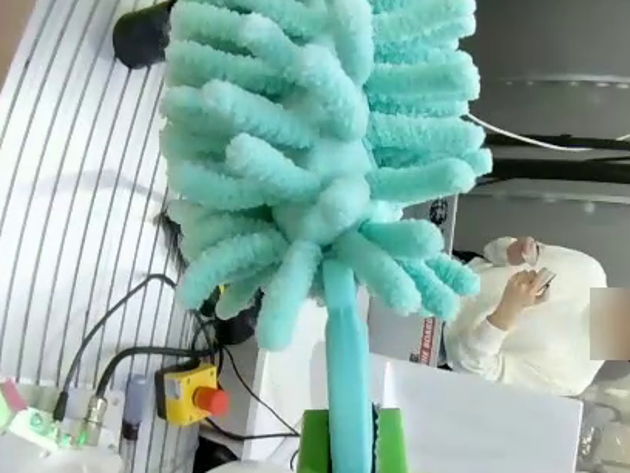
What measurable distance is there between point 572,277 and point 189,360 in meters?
1.161

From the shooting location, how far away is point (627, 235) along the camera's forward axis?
7.076ft

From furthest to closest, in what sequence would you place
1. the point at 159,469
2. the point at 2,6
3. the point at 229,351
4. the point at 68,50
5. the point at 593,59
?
the point at 593,59
the point at 229,351
the point at 159,469
the point at 68,50
the point at 2,6

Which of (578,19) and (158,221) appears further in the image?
(578,19)

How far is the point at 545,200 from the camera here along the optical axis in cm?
238.8

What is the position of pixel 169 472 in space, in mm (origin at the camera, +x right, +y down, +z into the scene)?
(-228, 357, 788)

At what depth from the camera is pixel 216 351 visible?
0.859m

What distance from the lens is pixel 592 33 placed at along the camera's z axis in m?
2.426

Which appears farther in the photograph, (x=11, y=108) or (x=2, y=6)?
(x=11, y=108)

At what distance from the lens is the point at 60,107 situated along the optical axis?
62.3cm

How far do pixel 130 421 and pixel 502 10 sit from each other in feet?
9.117

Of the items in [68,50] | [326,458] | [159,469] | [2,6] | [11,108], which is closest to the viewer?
[326,458]

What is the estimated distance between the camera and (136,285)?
2.429ft

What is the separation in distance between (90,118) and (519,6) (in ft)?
8.666

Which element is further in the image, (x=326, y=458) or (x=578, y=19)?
(x=578, y=19)

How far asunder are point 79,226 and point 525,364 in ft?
4.255

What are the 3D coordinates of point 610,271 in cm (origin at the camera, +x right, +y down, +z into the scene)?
(126.6, 12.6, 217.2)

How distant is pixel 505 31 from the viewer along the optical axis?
105.60 inches

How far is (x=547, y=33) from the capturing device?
2554 mm

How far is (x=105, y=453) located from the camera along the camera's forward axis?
592 mm

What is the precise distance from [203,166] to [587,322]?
156.1 cm

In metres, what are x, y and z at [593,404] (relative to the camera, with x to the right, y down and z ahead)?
(1.175, 0.685, 2.079)

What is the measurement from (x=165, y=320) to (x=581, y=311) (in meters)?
1.185
